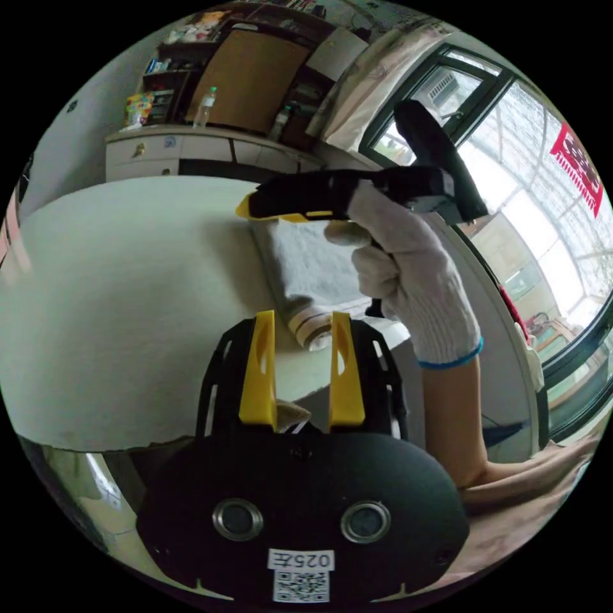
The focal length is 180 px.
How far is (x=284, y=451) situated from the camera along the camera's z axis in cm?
4.5

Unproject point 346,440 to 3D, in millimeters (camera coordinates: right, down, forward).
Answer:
(12, 41, 48)

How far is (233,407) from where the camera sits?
2.47 inches

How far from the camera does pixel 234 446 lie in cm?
4.5

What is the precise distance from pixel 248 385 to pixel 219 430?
0.02m

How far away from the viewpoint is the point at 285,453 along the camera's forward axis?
45 millimetres

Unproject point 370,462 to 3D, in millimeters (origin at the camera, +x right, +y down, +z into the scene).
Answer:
(19, 45, 41)

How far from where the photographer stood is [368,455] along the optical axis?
0.141ft

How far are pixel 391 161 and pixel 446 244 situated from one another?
79.5 cm

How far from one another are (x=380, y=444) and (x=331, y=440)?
0.02m

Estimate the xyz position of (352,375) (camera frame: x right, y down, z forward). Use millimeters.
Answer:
(20, 29, 77)

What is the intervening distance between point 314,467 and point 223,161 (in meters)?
1.22

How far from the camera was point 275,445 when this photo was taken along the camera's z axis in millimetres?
47

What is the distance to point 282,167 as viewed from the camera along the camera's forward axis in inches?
34.78

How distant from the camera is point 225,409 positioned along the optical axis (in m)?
0.06

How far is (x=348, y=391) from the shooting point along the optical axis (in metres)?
0.07
